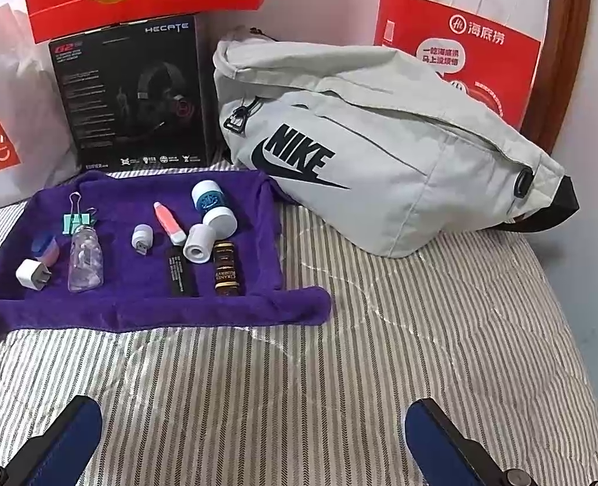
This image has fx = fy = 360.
- more distant: the red paper bag at (x=455, y=53) or the grey Nike sling bag at (x=374, y=146): The red paper bag
- point (x=369, y=414) observed depth: 10.3 inches
- point (x=258, y=247) to the red paper bag at (x=455, y=53) dist: 14.3 inches
- point-to-point distance the grey Nike sling bag at (x=374, y=146)–point (x=405, y=396): 9.1 inches
- nearest to cam (point (x=390, y=95)|point (x=36, y=401)): Point (x=36, y=401)
- depth of point (x=405, y=396): 10.8 inches
- point (x=227, y=314) depth value: 11.6 inches
- range to point (x=276, y=109): 16.4 inches
